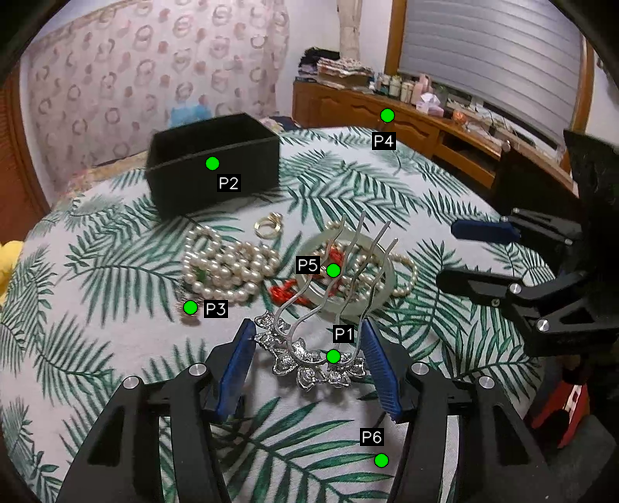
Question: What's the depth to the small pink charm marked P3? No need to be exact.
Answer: 6 inches

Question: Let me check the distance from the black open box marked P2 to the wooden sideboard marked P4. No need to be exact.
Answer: 55 inches

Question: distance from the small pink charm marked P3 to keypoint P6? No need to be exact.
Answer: 6 inches

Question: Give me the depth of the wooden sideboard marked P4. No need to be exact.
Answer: 47 inches

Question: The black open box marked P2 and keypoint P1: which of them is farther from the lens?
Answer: the black open box marked P2

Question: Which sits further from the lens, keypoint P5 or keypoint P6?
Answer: keypoint P5

